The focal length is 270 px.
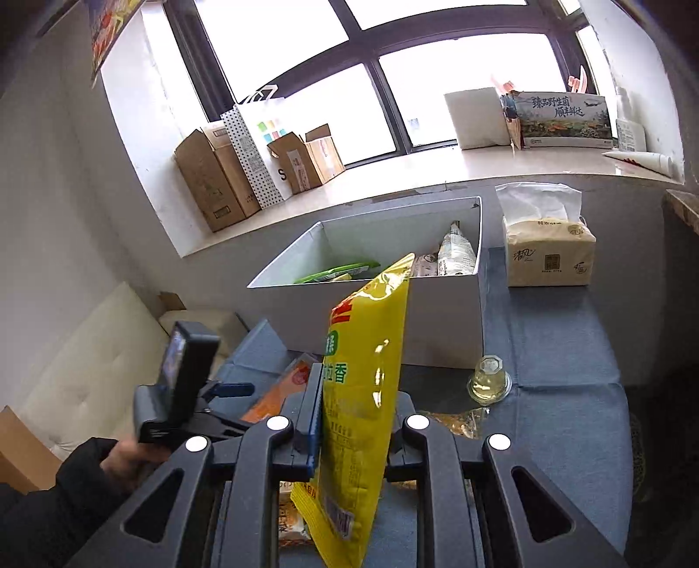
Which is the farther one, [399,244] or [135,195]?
[135,195]

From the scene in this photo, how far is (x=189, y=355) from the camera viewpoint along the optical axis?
188mm

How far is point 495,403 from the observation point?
0.219m

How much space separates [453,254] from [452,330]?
105 mm

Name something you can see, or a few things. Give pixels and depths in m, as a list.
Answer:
- tissue pack (548,253): 0.272 m
- yellow snack bag (362,393): 0.072 m
- white box (441,323): 0.241 m

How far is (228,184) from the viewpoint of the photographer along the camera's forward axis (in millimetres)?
800

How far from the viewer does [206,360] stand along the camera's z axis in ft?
0.653

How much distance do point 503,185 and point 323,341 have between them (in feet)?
1.095

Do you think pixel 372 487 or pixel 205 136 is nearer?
pixel 372 487

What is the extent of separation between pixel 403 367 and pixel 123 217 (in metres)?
1.297

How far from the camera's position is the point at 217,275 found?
837 millimetres

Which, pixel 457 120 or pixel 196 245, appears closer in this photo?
pixel 457 120

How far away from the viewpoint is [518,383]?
222mm

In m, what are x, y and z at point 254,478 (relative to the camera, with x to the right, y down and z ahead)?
(-0.022, 0.043, 0.053)

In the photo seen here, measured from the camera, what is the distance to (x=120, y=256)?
3.288ft

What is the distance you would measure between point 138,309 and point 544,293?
4.962 ft

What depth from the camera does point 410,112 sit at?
781mm

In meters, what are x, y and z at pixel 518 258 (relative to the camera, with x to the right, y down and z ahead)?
(0.231, -0.058, 0.299)
